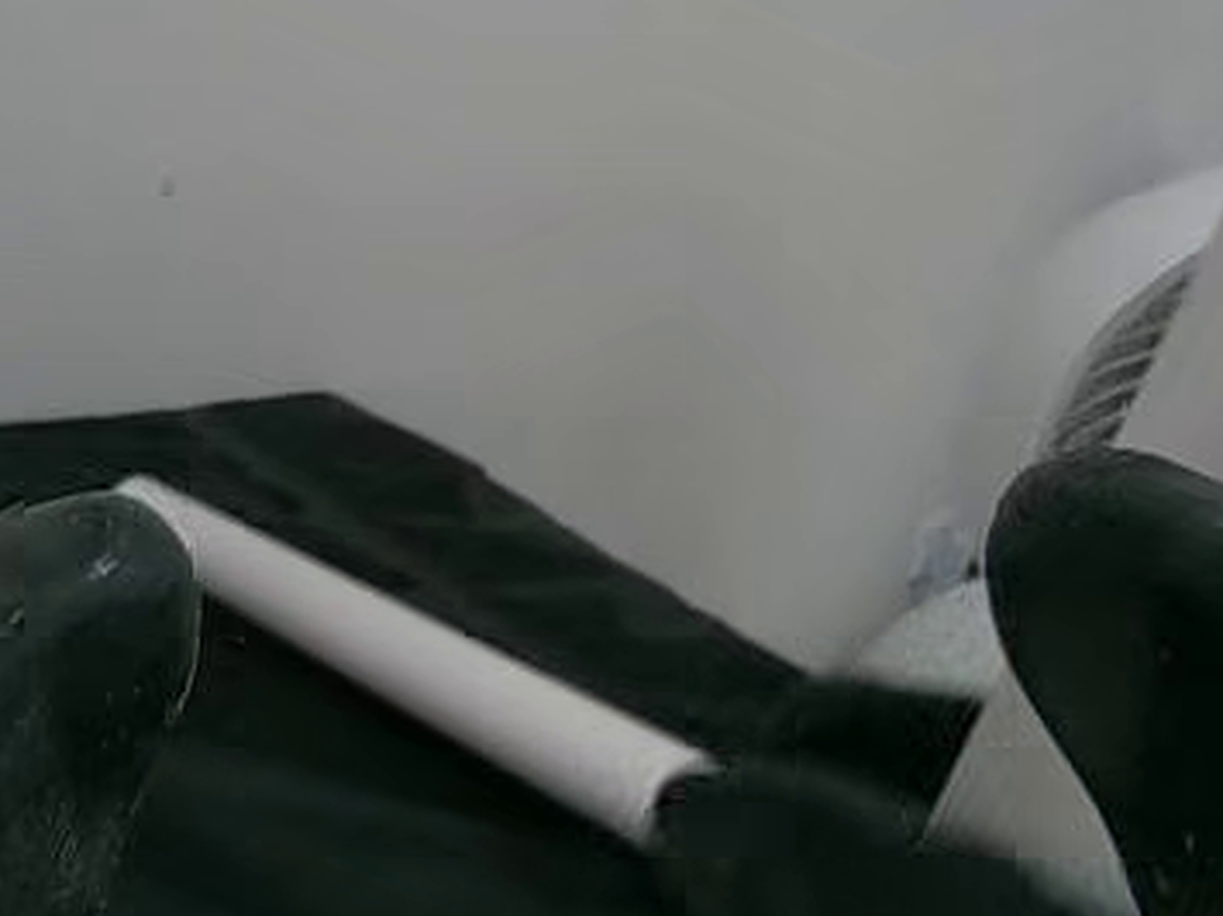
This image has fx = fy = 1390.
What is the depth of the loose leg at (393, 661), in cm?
45.3
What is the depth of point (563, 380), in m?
0.829
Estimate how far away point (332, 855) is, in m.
0.386
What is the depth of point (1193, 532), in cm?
8.0
